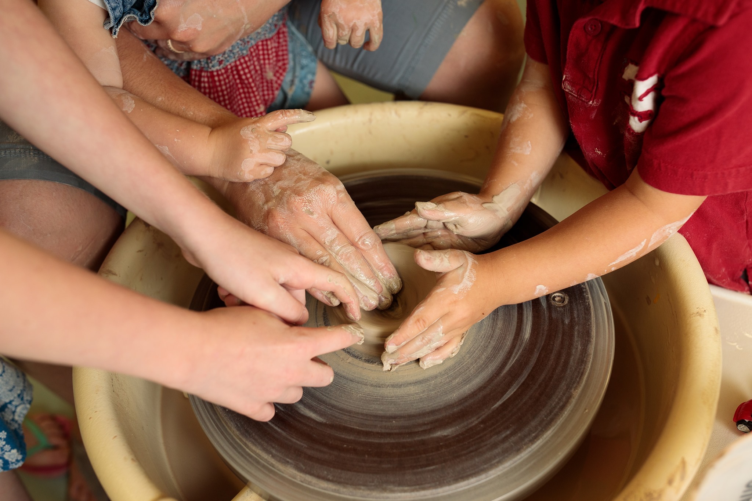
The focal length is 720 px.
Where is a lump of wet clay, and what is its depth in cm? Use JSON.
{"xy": [398, 305], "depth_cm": 57.2}
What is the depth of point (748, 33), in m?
0.43
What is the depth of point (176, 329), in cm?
41.5
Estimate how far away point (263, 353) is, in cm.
44.7
